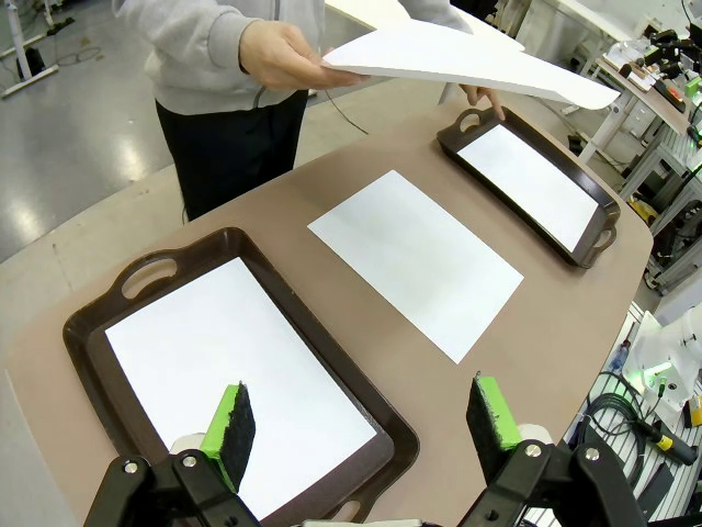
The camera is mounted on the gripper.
Operator: Please report the distance between the lens and the floor seen at column 111, row 154.
Robot: 1.8m.
Operator: Along the viewing direction, how far away is the point at column 49, row 219?
Robot: 1.5m.
Operator: Can you tell how far the point at column 74, row 154 is from the camera?
Robot: 1.7m.
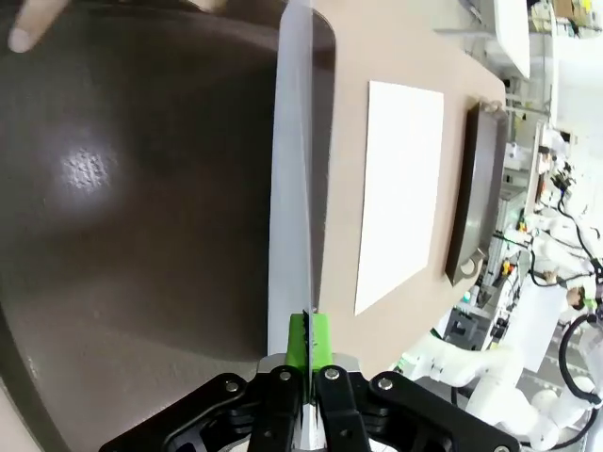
Operator: Please report the distance between the lens and the tray seen at column 141, row 235.
Robot: 0.2m.
Operator: Along the viewing direction, how far away is the point at column 500, row 158?
Robot: 0.8m.
Operator: Can you tell how far the point at column 372, row 337 is from the camera?
Robot: 0.5m.
